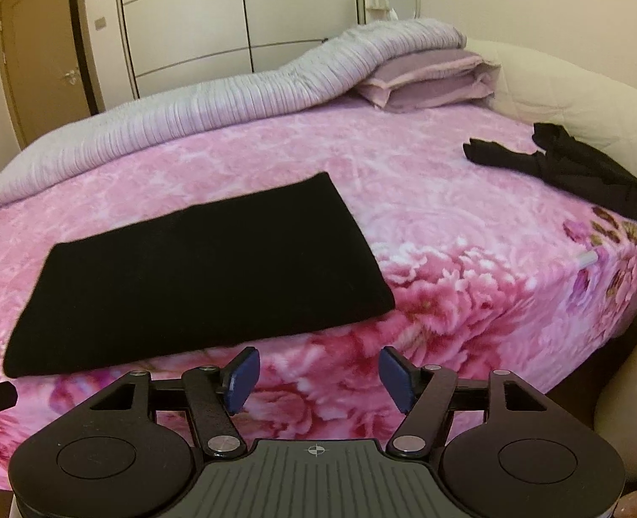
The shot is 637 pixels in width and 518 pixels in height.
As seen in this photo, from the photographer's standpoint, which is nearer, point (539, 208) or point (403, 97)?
point (539, 208)

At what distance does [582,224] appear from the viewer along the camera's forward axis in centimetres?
33.9

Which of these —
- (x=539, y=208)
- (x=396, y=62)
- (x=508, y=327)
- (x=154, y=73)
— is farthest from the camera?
(x=154, y=73)

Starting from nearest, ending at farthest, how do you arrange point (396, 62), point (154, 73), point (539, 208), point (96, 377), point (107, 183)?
point (96, 377), point (539, 208), point (107, 183), point (396, 62), point (154, 73)

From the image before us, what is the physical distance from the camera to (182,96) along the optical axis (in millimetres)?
865

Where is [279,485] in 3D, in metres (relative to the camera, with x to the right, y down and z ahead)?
(-0.007, 0.039, 0.044)

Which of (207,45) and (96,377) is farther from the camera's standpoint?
(207,45)

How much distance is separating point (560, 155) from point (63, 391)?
2.908 ft

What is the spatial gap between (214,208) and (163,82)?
2.013m

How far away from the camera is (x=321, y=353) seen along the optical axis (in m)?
0.243

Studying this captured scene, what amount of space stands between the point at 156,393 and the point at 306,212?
0.293 m

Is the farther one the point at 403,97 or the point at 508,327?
the point at 403,97

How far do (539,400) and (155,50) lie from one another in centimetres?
240.0

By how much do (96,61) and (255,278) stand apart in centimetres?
230.9

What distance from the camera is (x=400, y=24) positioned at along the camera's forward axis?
81.7 cm

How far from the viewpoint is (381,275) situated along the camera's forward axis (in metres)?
0.280

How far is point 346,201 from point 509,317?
25.4cm

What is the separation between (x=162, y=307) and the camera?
275 millimetres

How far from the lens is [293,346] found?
0.245 meters

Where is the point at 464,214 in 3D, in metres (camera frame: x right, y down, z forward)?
(0.189, -0.060, 0.374)

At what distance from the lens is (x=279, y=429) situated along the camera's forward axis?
0.874 feet

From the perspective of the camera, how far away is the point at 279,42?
1.811 m

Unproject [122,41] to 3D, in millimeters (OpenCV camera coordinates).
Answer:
(-1303, -1498, 1425)
